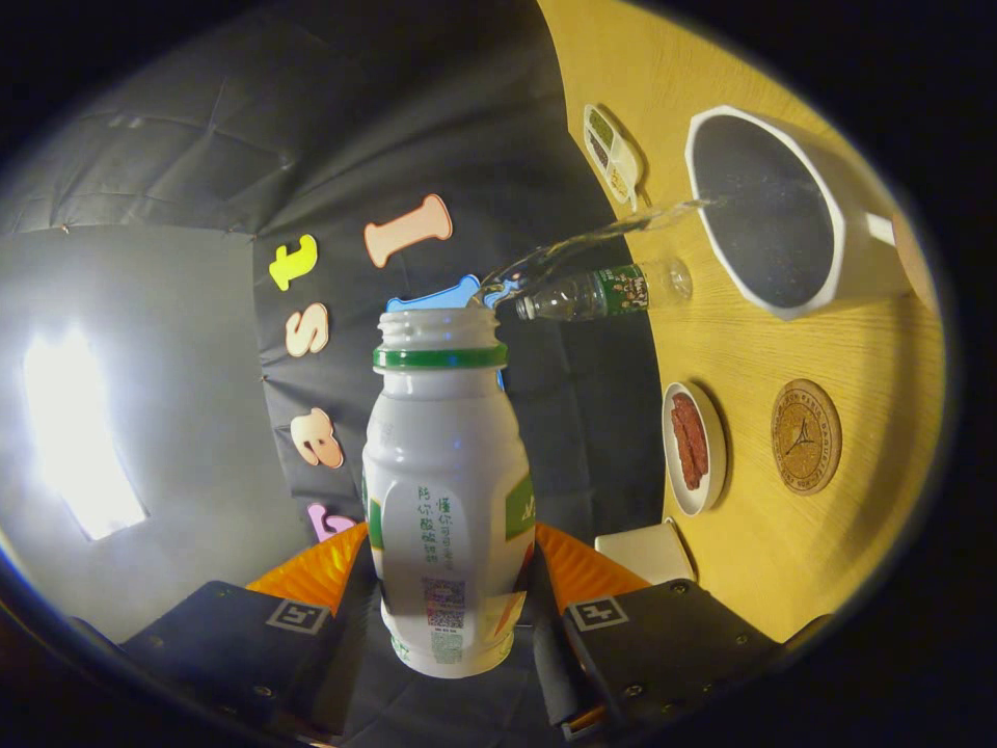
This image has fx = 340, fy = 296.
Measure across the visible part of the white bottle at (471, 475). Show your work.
True size ≈ 4.6 cm
Edges: (366, 489), (530, 468)
Size in the image = √((530 − 366)² + (489 − 468)²) = 165 px
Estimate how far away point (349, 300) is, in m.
0.953
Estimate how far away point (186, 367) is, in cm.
106.9
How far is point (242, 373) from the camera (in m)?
1.265
